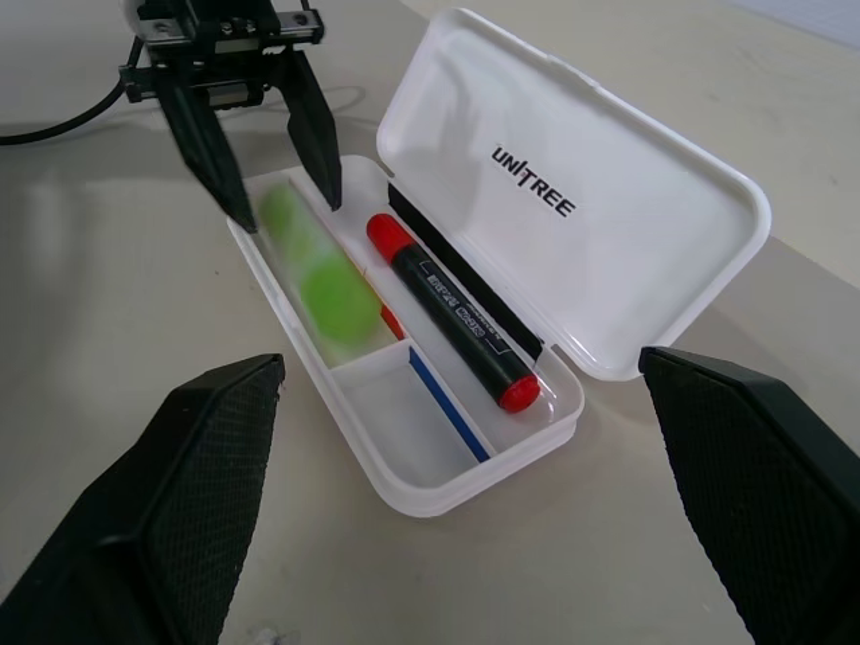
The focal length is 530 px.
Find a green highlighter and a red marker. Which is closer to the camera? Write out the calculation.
Green highlighter: at (339, 298), depth ≈ 24.0 cm
Red marker: at (505, 376), depth ≈ 20.3 cm
Comparison: 20.3 < 24.0
Answer: red marker
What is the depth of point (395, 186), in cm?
29.1
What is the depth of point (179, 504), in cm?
6.1
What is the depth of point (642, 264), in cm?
19.4
